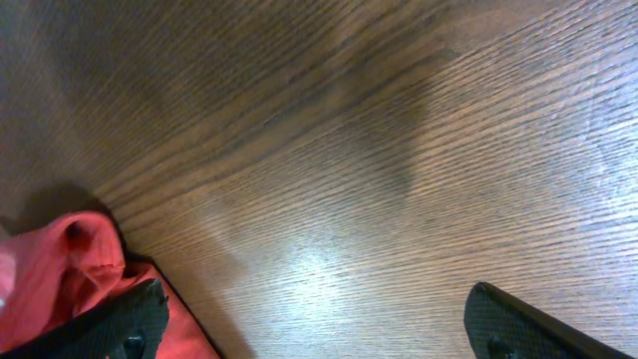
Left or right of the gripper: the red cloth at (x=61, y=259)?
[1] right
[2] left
2
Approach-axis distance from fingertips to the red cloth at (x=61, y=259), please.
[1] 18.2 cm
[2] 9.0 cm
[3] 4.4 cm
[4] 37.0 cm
2
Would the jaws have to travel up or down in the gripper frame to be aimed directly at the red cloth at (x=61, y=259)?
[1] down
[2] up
1
